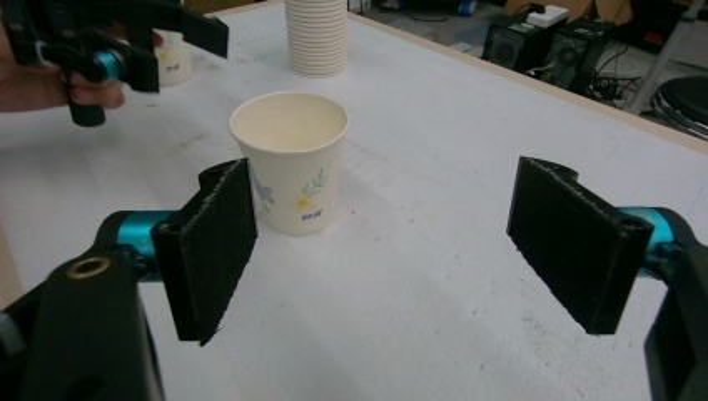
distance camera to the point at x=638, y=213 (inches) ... 3
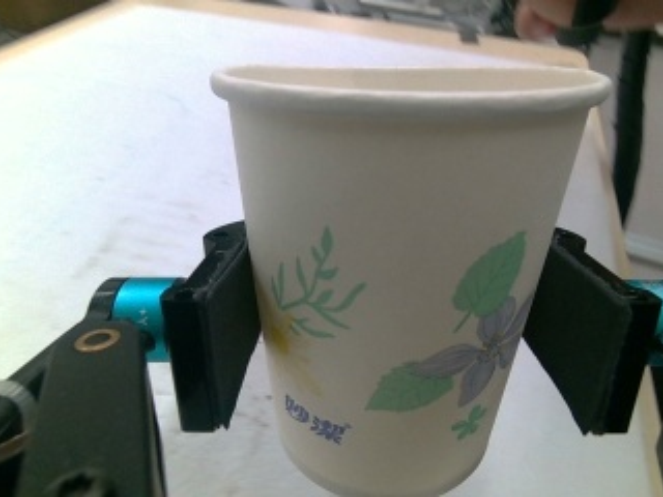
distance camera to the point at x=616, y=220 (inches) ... 11
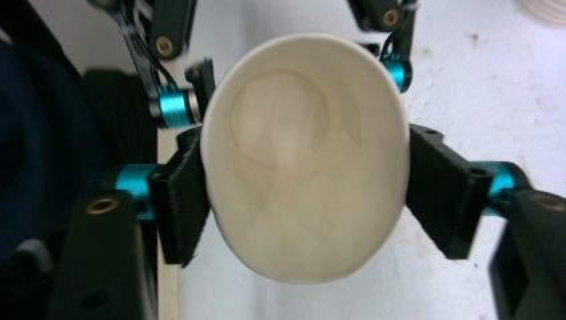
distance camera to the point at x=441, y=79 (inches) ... 9
